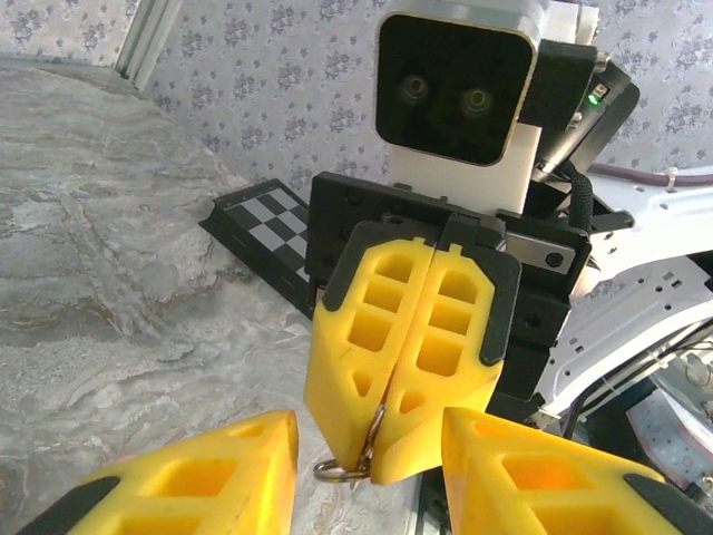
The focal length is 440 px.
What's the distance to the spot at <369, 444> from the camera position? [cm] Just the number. 9.8
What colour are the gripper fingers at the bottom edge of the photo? Yellow with dark tips
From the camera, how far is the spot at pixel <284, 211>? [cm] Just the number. 64.3
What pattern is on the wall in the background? The wall has a repeating pattern of small flower clusters.
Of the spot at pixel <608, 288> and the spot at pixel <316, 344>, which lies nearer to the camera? spot at pixel <316, 344>
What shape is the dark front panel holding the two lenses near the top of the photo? It is a rectangle with rounded corners.
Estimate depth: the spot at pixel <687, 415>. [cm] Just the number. 73.6
